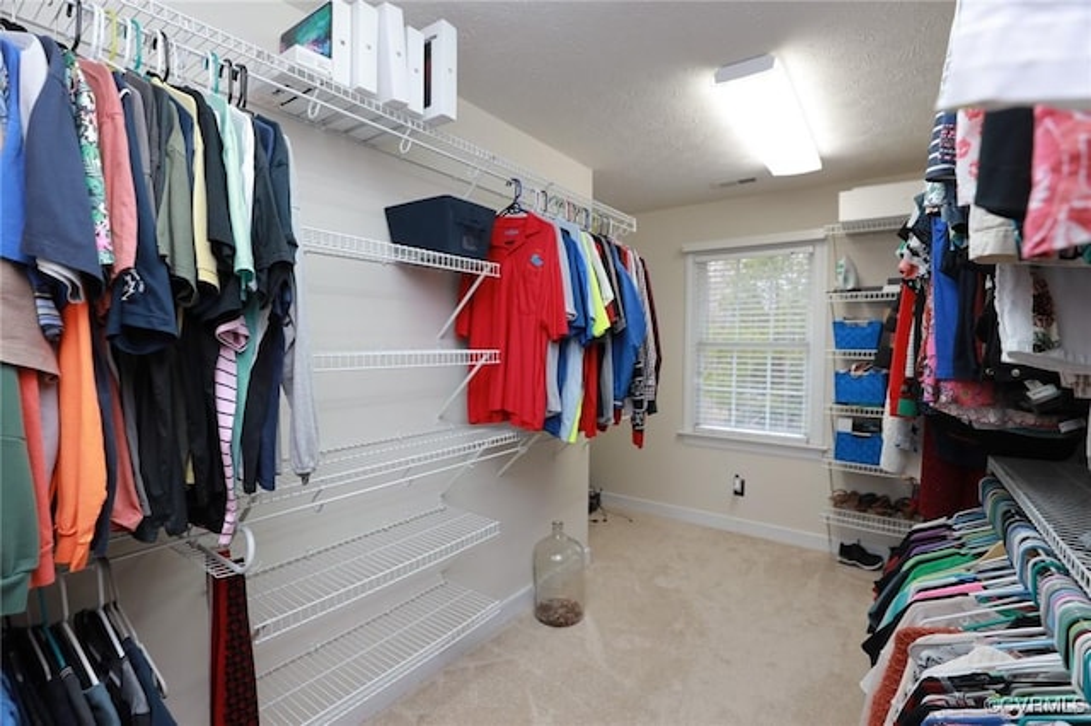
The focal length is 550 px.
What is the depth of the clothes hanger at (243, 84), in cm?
128.4
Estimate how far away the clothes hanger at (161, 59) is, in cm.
117.1
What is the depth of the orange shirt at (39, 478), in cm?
85.2
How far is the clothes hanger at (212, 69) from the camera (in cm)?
123.6
